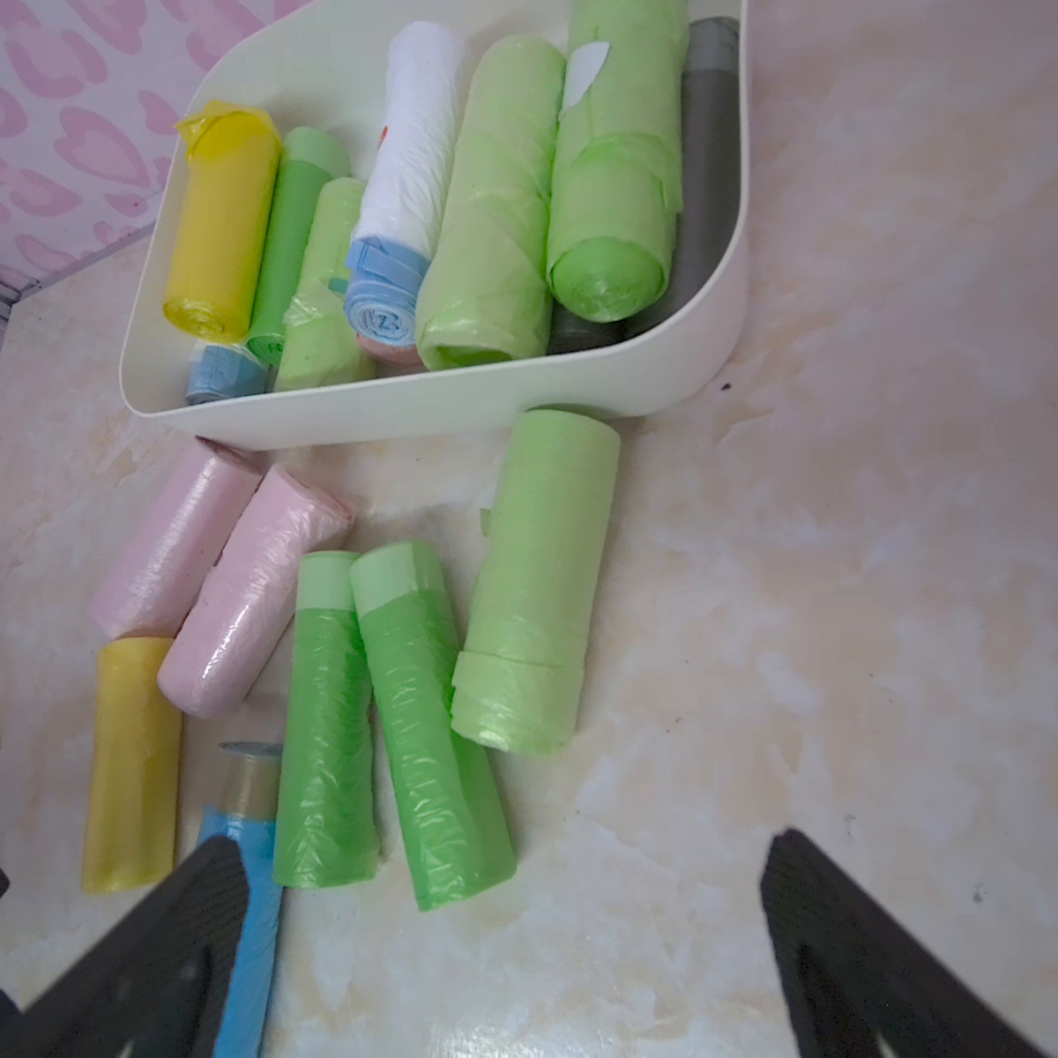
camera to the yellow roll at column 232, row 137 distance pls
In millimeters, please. The yellow roll at column 232, row 137 sits about 366 mm away.
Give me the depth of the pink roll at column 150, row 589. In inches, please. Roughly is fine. The depth is 14 in.
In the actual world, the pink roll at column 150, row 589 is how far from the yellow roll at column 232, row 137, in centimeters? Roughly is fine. Looks like 26 cm.
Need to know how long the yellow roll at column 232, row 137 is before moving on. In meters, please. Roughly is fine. Somewhere around 0.13 m.
